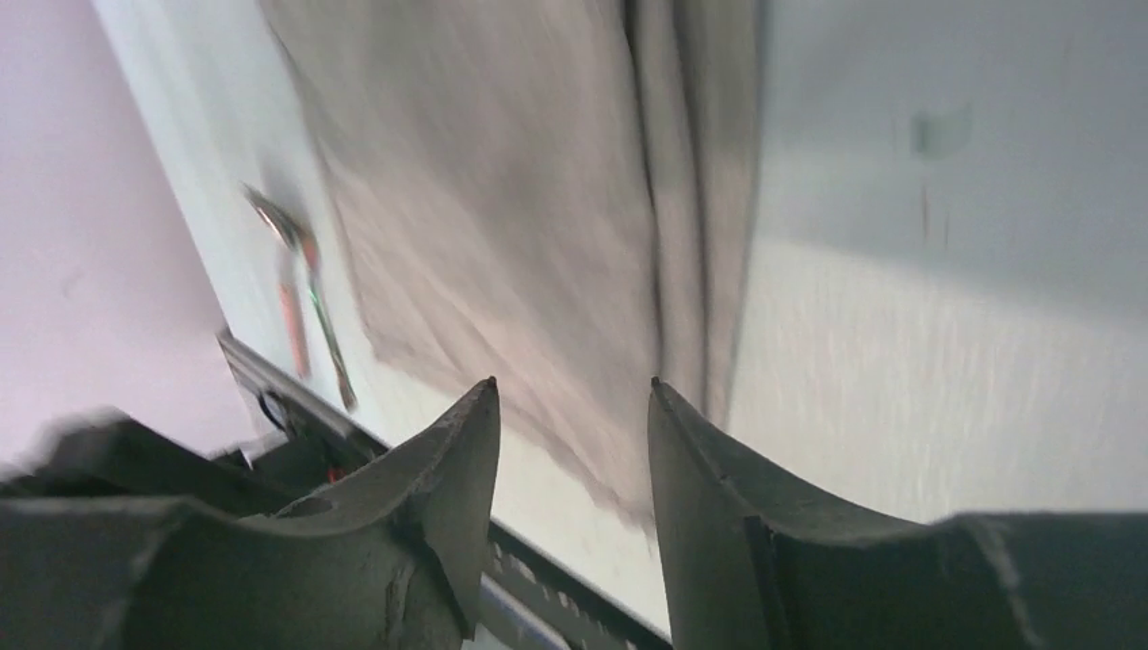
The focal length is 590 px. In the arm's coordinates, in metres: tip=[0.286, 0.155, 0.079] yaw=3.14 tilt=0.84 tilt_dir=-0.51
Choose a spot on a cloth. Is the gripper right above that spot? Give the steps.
Cloth: pixel (532, 127)
Spot straight below the gripper: (714, 304)
Gap right in the image: about -0.082 m
Gap up in the image: about 0.045 m
Image right, in the arm's axes = (cos(yaw), sin(yaw)) = (cos(3.14), sin(3.14)) = (-1.000, 0.002)
Image up, in the arm's axes = (-sin(yaw), cos(yaw)) = (-0.002, -1.000)
Move = gap right * image right + gap up * image up = -0.082 * (-1.000, 0.002) + 0.045 * (-0.002, -1.000) = (0.082, -0.045) m
Target = tip + move = (0.286, 0.155) + (0.082, -0.045) = (0.368, 0.110) m
Length of the move = sqrt(0.082^2 + (-0.045)^2) = 0.094 m
Lined up (within 0.02 m)? 0.094 >= 0.02, so no
